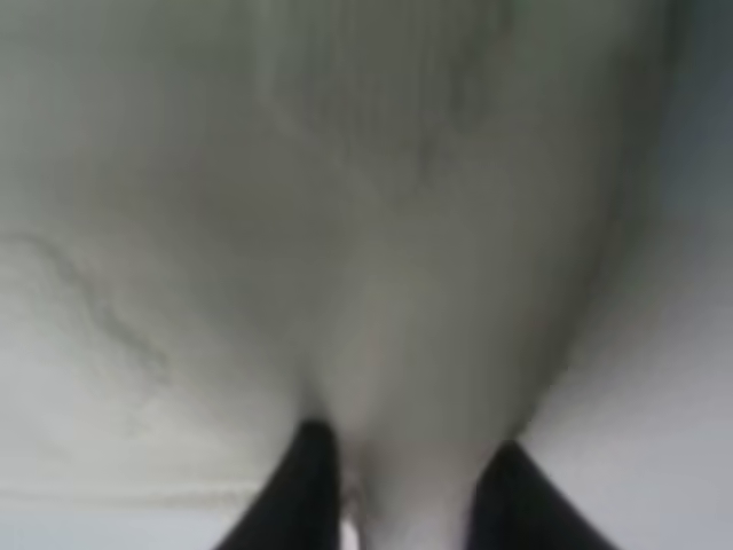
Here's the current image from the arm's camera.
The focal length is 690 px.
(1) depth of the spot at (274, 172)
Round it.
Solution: around 10 centimeters
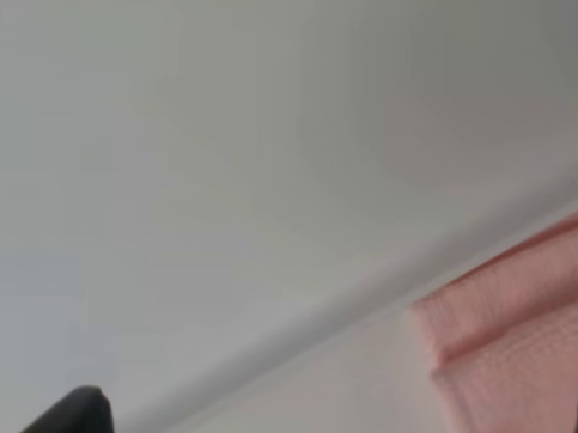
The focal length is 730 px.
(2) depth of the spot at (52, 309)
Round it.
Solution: around 21 centimeters
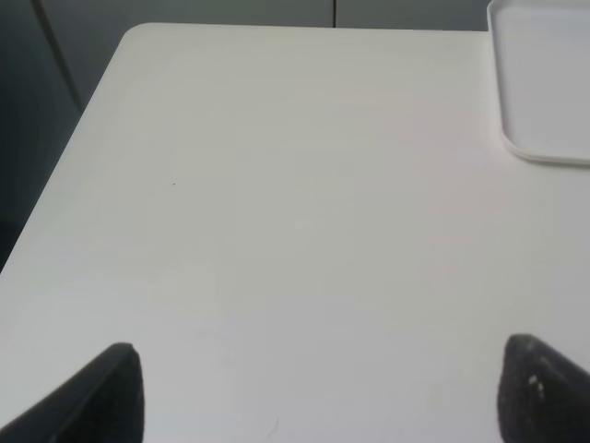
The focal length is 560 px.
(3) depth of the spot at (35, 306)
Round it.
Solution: around 37 centimeters
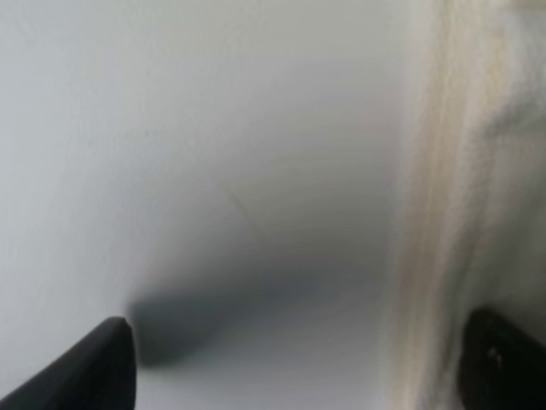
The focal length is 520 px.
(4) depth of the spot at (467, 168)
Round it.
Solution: around 10 centimeters
